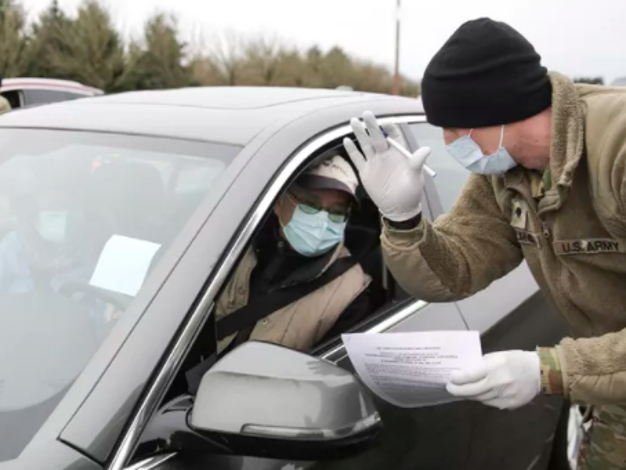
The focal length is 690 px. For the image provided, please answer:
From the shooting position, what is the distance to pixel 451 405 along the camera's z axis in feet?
5.84

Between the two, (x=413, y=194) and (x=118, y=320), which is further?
(x=413, y=194)

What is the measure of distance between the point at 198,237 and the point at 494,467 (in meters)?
1.21

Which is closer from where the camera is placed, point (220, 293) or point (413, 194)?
point (220, 293)

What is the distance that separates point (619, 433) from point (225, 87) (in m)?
1.55

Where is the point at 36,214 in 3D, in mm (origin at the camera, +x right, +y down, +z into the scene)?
(-687, -50, 1677)

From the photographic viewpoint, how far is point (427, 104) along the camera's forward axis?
156 centimetres

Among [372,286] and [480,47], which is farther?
[372,286]

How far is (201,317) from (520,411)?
48.8 inches

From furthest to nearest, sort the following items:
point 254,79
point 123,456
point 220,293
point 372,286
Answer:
point 254,79 > point 372,286 > point 220,293 > point 123,456

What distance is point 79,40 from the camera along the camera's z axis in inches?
969

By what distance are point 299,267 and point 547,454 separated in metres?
1.20

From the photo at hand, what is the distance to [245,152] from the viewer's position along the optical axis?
151cm

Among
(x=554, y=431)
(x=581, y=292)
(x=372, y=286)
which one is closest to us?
(x=581, y=292)

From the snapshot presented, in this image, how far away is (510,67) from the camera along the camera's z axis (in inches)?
56.7

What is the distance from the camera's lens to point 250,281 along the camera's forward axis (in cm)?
179

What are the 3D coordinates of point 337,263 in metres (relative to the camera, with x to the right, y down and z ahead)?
(0.07, 0.08, 1.95)

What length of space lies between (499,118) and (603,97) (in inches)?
7.9

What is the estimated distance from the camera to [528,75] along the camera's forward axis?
1455 mm

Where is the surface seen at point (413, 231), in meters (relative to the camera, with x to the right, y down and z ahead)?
(0.24, -0.01, 1.70)

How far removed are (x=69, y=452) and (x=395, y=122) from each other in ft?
5.04

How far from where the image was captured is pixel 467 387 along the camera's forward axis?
1.36 metres

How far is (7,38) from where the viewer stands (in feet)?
71.1
